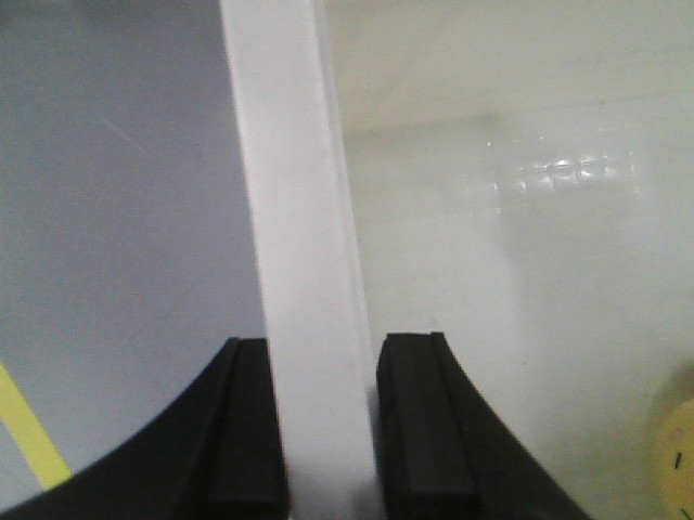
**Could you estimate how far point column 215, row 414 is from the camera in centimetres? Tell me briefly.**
Looks like 8.5 centimeters.

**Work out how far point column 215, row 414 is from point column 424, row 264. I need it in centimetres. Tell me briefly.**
They're about 23.2 centimeters apart.

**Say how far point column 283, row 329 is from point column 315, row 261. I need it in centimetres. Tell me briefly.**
Looks like 1.2 centimeters.

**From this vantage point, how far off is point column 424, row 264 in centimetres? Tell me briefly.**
That's 30.5 centimeters.

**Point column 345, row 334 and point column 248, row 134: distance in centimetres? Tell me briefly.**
Somewhere around 3.7 centimeters.

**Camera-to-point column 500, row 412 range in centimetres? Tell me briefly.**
The camera is 30.3 centimeters from point column 500, row 412.

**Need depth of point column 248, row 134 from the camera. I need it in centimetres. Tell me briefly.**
The camera is 9.1 centimeters from point column 248, row 134.

